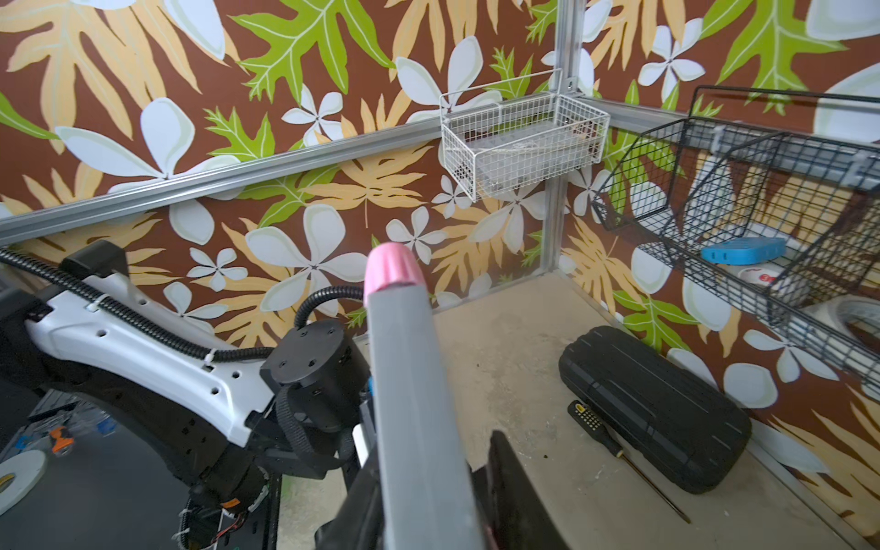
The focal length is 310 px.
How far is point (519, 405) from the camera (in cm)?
57.0
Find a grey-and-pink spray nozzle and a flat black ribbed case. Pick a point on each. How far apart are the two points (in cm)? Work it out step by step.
Grey-and-pink spray nozzle: pixel (404, 380), depth ≈ 6.6 cm
Flat black ribbed case: pixel (653, 409), depth ≈ 46.2 cm
Gap across the image ≈ 37.0 cm
Depth gap = 46.2 - 6.6 = 39.6 cm
Straight-line distance = sqrt(gap across the image^2 + depth gap^2) = sqrt(37.0^2 + 39.6^2) = 54.2 cm
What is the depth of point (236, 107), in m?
0.49
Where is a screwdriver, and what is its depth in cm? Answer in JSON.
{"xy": [619, 453], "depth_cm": 47.3}
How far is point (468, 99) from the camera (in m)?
0.61
